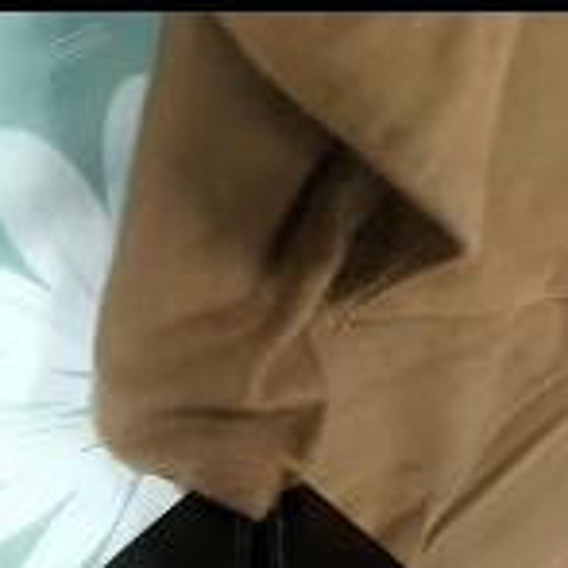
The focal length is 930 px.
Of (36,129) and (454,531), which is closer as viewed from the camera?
(36,129)

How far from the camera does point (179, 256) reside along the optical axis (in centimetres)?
14.9

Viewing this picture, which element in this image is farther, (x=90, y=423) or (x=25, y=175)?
(x=90, y=423)

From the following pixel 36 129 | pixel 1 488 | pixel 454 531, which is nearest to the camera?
pixel 36 129

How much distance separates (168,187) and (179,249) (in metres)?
0.01

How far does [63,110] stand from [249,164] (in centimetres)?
3.0

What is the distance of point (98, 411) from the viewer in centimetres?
15.9

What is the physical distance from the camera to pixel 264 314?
156mm

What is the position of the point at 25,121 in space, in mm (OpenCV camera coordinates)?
(-36, -23, 131)

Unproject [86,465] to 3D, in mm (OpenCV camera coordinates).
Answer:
(-37, 34, 172)

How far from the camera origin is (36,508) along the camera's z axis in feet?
0.56

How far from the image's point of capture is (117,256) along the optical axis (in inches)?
5.84

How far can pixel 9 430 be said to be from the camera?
159 millimetres

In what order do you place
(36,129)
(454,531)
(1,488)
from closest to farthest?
(36,129) < (1,488) < (454,531)

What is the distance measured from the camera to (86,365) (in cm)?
16.0

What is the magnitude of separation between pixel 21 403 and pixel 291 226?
0.06 m

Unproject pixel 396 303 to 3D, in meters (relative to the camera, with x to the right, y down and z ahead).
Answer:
(0.022, 0.004, 0.181)

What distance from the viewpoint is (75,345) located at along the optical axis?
15.6cm

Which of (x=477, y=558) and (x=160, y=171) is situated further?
(x=477, y=558)

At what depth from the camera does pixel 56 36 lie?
0.13 metres

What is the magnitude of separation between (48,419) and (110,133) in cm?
5.4
